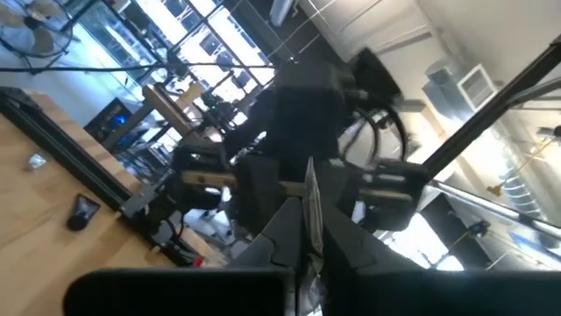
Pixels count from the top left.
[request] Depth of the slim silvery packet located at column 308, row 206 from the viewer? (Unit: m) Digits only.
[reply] 0.09
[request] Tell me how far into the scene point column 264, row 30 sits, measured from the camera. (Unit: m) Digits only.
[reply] 4.15
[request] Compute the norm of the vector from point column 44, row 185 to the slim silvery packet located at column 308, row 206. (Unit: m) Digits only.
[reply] 0.58
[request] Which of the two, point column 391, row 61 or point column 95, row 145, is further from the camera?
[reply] point column 391, row 61
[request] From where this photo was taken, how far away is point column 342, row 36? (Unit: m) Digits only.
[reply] 4.18
